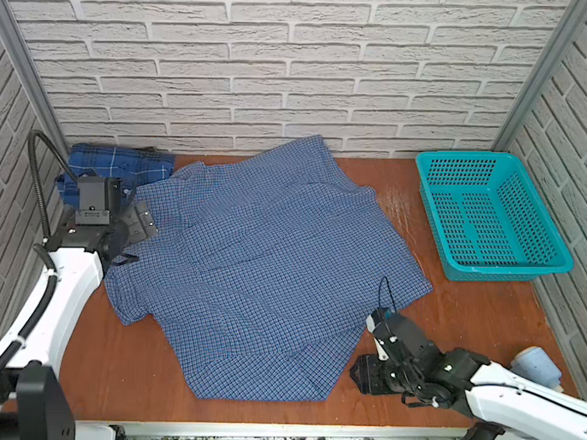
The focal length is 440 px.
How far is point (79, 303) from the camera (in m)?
0.536
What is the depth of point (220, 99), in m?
1.131
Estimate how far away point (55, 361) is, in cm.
45.6
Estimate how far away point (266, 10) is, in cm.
95.0
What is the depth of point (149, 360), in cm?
88.5
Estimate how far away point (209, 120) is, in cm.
117.7
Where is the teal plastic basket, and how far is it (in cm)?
(487, 221), 112.7 cm
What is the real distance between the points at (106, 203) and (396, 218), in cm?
74.6
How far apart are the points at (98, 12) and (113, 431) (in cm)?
81.7
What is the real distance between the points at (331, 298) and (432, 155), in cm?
47.8
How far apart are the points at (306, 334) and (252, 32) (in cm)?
67.1
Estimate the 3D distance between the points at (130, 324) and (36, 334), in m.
0.476
